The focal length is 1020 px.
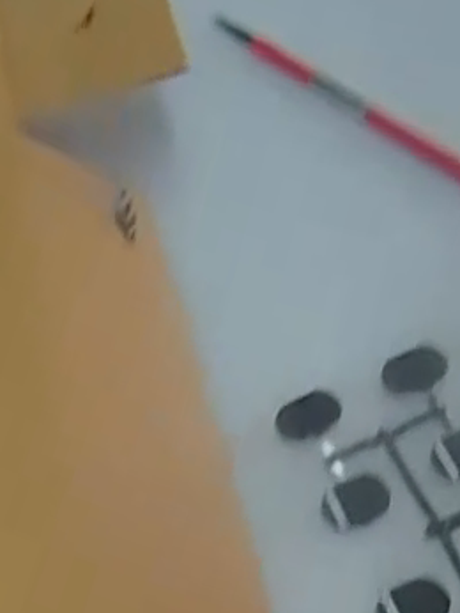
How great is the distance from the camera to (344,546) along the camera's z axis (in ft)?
0.927

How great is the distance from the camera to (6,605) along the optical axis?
305 mm

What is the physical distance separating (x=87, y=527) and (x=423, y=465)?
102 mm

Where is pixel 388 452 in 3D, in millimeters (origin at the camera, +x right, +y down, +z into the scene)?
(45, 42, 295)

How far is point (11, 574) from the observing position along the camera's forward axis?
1.003 feet

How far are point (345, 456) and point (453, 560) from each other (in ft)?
0.134

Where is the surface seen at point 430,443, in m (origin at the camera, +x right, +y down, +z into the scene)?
(0.057, 0.039, 0.294)

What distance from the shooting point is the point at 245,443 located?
0.303 metres

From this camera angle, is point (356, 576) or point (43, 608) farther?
point (43, 608)

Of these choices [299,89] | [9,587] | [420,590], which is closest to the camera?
[420,590]

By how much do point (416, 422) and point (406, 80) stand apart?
6.89 inches

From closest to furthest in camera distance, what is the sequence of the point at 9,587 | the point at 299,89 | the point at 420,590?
the point at 420,590 < the point at 9,587 < the point at 299,89

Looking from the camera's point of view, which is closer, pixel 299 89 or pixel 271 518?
pixel 271 518

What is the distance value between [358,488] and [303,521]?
18mm

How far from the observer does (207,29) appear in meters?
0.379

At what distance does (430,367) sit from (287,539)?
65 mm

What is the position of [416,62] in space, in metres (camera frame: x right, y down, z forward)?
(0.073, -0.096, 0.412)

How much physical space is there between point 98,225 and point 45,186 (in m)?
0.020

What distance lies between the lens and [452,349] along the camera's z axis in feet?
0.994

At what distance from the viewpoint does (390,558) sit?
278 millimetres

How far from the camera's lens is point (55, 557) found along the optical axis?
307 millimetres

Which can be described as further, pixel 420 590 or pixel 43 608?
pixel 43 608

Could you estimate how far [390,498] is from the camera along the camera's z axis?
28.5cm
